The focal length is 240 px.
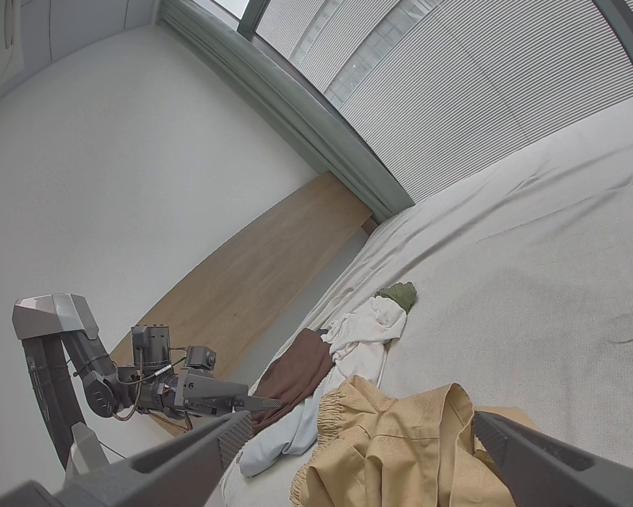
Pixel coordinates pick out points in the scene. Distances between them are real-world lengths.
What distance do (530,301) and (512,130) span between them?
1.01 meters

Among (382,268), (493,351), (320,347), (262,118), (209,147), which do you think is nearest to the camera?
(493,351)

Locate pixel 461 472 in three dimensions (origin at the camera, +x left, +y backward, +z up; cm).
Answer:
(-9.0, -9.7, -14.1)

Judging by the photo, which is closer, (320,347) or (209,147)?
(320,347)

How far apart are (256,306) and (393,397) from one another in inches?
30.82

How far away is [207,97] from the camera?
1.38 m

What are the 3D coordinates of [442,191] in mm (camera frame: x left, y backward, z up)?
(-584, -1045, 310)

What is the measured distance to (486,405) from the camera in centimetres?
18.3

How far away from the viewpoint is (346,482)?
6.61 inches

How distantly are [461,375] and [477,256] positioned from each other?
0.27 m

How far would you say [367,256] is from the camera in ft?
3.55

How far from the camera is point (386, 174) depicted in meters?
1.28

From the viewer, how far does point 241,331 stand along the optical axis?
36.79 inches

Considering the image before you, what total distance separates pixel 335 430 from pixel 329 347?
30.7 centimetres

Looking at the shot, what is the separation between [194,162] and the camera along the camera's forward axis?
119.7 centimetres

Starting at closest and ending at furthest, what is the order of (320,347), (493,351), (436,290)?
(493,351), (436,290), (320,347)

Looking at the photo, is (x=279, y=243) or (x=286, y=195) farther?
(x=286, y=195)

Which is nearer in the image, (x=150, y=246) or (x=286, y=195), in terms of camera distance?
(x=150, y=246)

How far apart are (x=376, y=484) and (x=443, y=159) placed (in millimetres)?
1320

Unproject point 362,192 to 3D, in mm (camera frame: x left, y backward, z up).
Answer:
(-263, -1417, 363)

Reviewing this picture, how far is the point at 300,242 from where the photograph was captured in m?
1.21

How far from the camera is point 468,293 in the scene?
35.9cm

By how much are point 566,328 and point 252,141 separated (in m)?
1.59
